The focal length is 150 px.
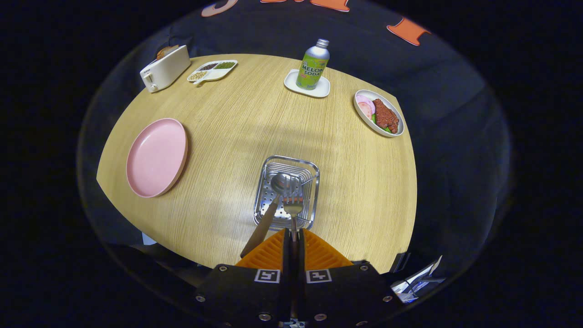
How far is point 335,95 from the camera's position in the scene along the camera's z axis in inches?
15.54

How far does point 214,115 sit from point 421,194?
2.339 feet

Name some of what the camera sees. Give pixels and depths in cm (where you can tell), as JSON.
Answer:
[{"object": "fork", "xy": [293, 208]}, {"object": "wire cutlery holder", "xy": [267, 197]}, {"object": "desk", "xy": [227, 136], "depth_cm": 29.5}]

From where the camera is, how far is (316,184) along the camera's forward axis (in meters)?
0.295

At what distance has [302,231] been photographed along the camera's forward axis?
0.127 m

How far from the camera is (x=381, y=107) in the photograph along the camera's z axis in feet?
1.258

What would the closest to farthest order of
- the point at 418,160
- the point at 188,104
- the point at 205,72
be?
1. the point at 188,104
2. the point at 205,72
3. the point at 418,160

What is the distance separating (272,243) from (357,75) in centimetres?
76.5

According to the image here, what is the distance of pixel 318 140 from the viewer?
1.085 feet

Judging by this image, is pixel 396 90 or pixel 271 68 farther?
pixel 396 90

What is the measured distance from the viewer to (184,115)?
28.9cm

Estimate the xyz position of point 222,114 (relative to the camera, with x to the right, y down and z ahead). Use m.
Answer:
(-0.178, -0.157, 0.310)

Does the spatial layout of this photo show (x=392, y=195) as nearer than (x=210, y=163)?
No

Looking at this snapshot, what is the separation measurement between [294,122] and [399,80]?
59.2 centimetres

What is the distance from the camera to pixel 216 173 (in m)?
0.267

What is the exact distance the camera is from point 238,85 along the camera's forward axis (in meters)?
0.349

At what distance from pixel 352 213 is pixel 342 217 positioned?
0.028 meters

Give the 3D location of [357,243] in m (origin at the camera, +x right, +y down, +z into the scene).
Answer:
(0.139, 0.189, 0.274)
